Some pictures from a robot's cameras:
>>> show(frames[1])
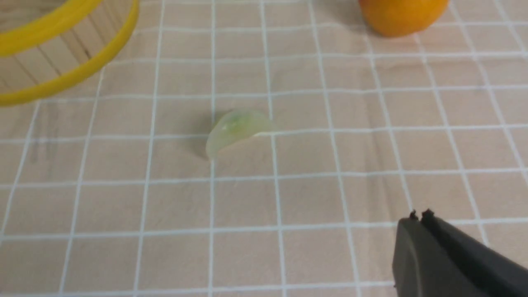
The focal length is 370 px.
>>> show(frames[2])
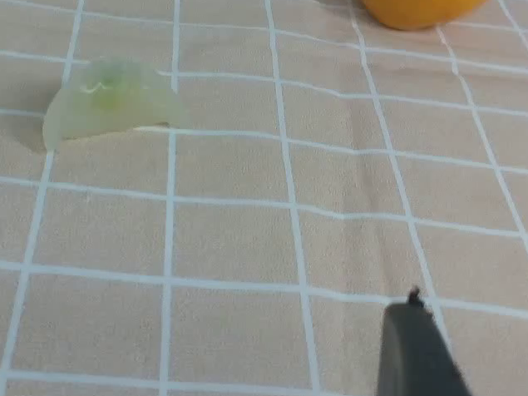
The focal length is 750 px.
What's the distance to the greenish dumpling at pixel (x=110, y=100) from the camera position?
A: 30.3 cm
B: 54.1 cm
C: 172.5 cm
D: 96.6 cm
A
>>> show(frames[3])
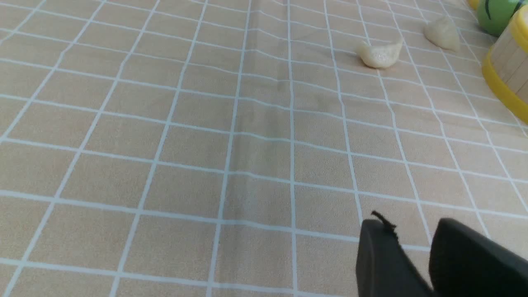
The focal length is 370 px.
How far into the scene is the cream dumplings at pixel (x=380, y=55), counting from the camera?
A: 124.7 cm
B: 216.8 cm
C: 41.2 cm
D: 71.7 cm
C
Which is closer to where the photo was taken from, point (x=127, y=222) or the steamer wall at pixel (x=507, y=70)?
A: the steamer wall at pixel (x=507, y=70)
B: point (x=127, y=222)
B
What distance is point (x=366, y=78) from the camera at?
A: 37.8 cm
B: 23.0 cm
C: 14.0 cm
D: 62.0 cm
A
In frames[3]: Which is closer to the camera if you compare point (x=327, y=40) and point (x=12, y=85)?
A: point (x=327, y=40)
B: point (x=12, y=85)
B
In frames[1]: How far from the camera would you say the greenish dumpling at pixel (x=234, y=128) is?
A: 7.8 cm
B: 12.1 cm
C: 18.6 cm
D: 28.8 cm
D
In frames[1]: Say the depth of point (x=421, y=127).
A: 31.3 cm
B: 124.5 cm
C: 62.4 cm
A
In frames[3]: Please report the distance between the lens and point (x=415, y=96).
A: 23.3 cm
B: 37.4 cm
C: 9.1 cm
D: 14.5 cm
B
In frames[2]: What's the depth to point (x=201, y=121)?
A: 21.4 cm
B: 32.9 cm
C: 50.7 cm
B
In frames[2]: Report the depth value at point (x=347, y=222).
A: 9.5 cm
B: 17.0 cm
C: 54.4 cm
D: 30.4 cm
D
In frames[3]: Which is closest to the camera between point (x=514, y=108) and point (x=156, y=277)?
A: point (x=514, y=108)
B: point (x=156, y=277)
B
